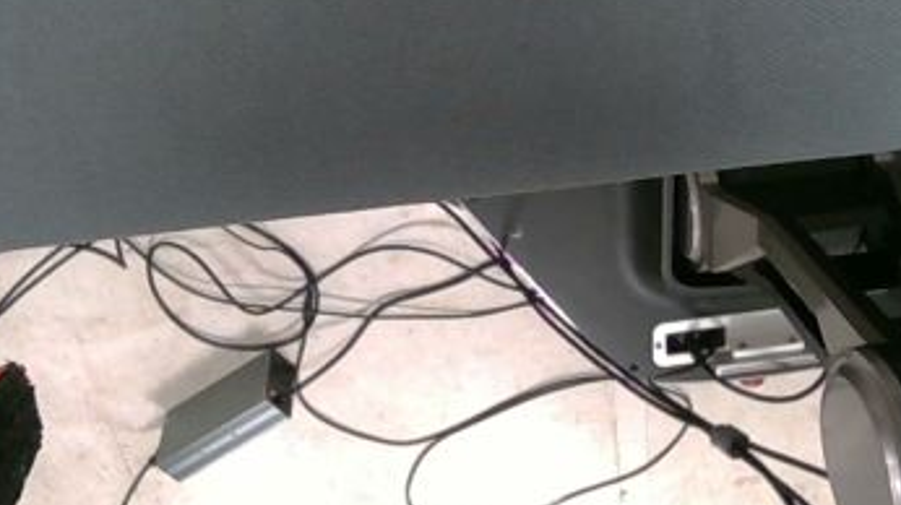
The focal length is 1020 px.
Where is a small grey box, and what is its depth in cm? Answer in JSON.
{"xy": [248, 399], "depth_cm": 135.0}
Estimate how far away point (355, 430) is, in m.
1.481
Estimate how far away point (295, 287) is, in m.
1.331
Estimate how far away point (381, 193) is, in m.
0.206
